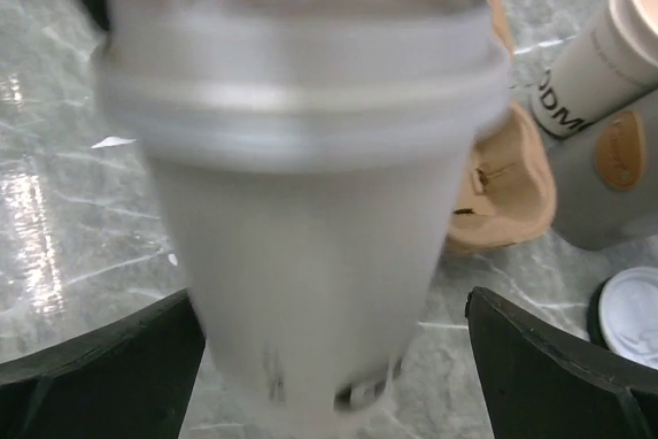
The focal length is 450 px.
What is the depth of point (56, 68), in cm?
29.5
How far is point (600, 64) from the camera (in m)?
0.337
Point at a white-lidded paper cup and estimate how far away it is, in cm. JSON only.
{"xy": [307, 107], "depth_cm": 6.5}
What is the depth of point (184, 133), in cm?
6.8
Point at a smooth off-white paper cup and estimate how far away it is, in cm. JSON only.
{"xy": [649, 32], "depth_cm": 29.7}
